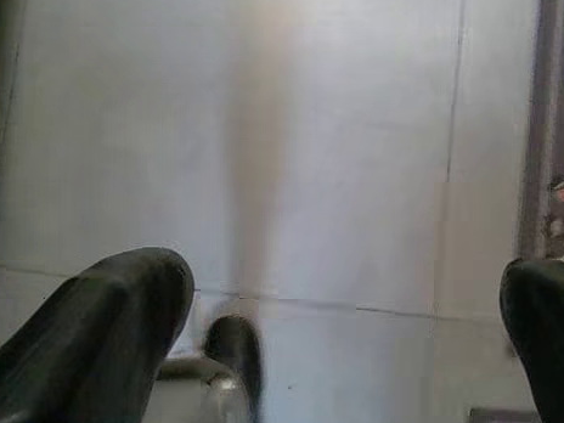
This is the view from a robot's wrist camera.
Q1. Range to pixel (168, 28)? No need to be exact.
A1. roughly 67 cm

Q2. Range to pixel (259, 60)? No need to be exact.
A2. roughly 65 cm

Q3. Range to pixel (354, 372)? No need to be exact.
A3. roughly 60 cm

